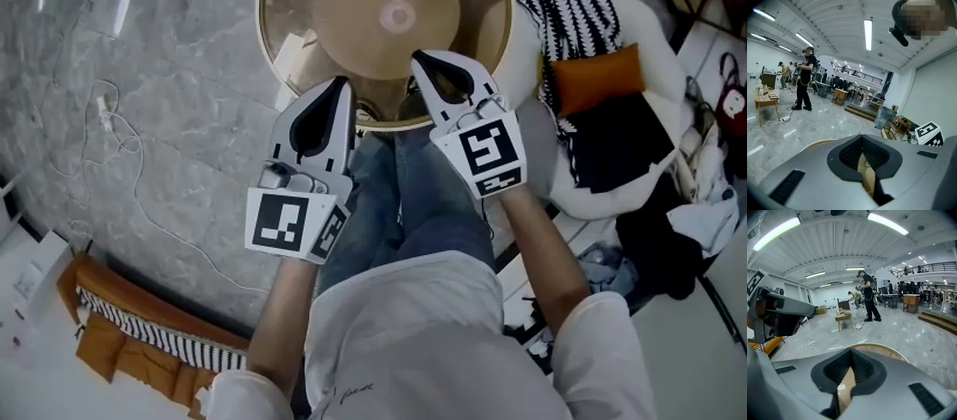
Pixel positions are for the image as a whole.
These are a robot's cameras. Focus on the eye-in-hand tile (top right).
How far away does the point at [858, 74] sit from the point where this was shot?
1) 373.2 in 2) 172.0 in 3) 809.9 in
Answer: 2
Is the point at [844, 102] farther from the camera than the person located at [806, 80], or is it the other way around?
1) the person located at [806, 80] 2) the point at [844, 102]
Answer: 2
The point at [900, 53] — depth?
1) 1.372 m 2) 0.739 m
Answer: 1
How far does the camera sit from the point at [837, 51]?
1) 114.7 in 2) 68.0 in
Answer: 1
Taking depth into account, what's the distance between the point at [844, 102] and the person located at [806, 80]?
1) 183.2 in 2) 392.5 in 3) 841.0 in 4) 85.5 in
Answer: 4
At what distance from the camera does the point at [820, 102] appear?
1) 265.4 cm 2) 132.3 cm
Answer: 1
